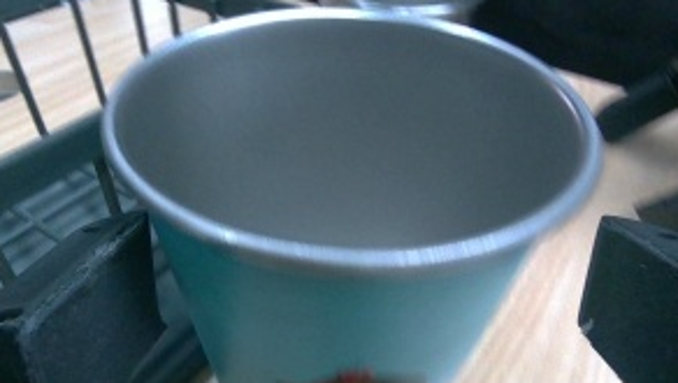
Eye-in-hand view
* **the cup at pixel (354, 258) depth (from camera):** 6.3 centimetres
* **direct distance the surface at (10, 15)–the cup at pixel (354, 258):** 16.2 centimetres
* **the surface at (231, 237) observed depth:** 6.6 centimetres
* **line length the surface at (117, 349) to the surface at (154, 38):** 35.1 centimetres
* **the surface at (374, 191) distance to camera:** 14.1 centimetres
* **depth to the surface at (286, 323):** 7.6 centimetres
